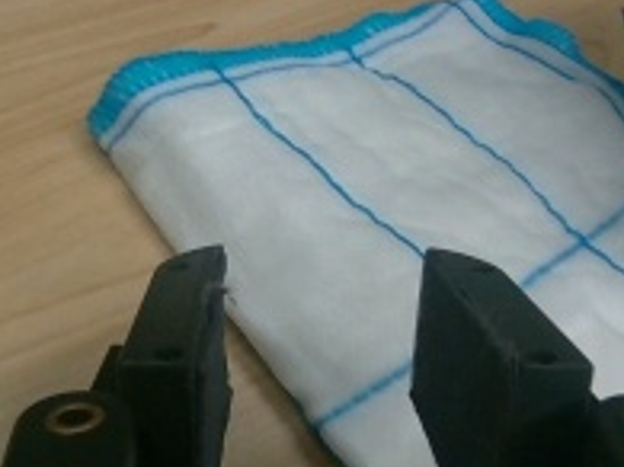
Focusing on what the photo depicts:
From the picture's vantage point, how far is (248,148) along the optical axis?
165 millimetres

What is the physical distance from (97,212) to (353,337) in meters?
0.07

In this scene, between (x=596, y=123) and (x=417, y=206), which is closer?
(x=417, y=206)

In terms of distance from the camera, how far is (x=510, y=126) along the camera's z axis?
0.20 m

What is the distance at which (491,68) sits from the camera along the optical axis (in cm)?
21.5

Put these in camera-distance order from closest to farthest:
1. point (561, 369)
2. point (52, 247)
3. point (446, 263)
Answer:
1. point (561, 369)
2. point (446, 263)
3. point (52, 247)

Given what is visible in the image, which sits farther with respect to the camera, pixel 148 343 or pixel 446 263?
pixel 446 263

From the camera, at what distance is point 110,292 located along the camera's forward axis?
14.9cm

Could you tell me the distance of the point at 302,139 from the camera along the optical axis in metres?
0.17

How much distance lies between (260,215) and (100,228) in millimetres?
38

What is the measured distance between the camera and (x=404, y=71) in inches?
8.07

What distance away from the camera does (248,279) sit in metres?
0.15

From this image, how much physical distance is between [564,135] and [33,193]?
0.473ft

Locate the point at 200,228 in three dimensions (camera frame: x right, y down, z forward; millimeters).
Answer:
(-25, -1, 155)

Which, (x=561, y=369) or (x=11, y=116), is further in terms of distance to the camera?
(x=11, y=116)

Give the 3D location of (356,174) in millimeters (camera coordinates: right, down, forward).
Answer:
(10, -14, 171)

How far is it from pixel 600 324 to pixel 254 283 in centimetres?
8.1

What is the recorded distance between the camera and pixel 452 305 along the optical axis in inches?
3.52

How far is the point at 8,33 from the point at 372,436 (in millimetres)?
150

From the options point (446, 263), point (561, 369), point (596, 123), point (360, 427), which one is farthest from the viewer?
point (596, 123)

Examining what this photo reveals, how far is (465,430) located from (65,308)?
0.307 feet

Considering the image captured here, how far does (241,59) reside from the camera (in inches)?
7.23

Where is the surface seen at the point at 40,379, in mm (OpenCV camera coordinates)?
(-54, 29, 133)
